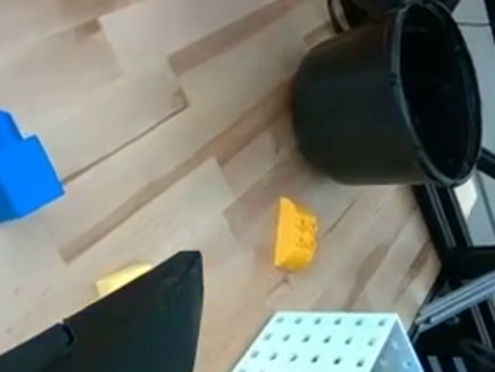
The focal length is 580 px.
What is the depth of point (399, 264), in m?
0.691
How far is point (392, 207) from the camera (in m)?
0.694
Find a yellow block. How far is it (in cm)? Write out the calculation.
Position in the image: (291, 232)
Endpoints: (292, 271), (298, 207)
Size in the image = sqrt((298 - 292)^2 + (271 - 207)^2) = 64 px
Physical size: about 5.8 cm
Distance from the camera = focal length * physical size / size in the image = 580 * 5.8 / 64 = 52.6 cm
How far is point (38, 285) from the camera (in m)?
0.345
